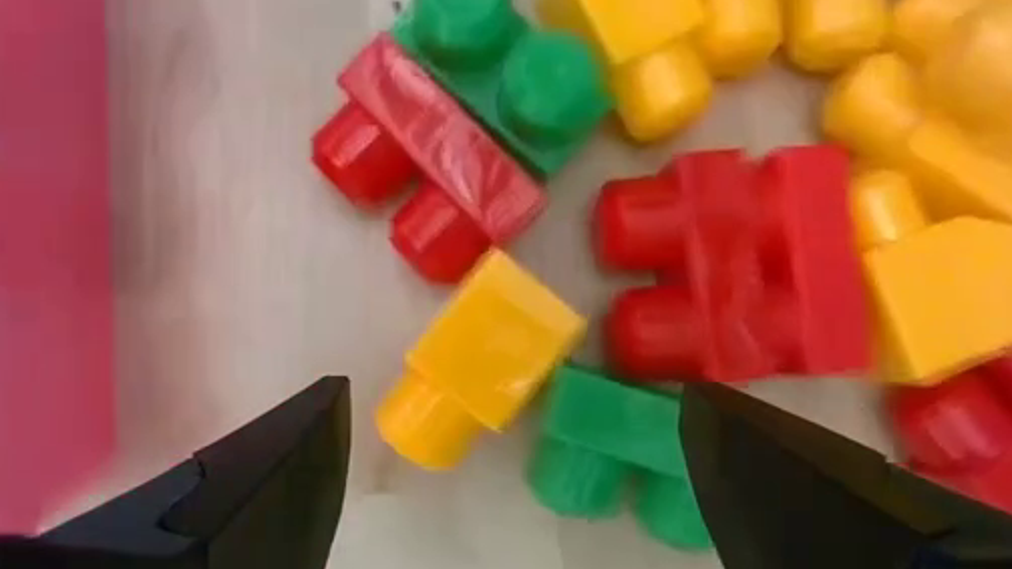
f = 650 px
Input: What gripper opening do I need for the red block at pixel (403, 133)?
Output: roughly 3.5 cm
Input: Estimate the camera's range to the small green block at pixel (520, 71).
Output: roughly 16.7 cm
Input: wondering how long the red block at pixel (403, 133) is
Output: roughly 5.6 cm
